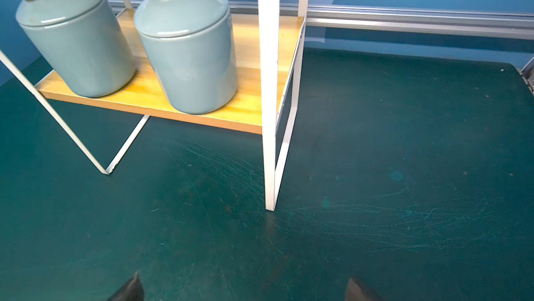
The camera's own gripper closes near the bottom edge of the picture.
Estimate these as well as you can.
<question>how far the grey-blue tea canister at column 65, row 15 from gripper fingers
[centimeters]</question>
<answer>~25.5 centimeters</answer>
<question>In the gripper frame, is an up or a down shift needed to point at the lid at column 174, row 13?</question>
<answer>Up</answer>
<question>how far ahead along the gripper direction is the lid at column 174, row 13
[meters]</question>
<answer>~0.141 meters</answer>
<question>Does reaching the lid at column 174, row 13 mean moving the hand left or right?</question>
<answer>Left</answer>
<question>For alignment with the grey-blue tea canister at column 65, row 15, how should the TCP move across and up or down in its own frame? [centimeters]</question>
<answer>Left by 15.5 centimeters and up by 10.7 centimeters</answer>
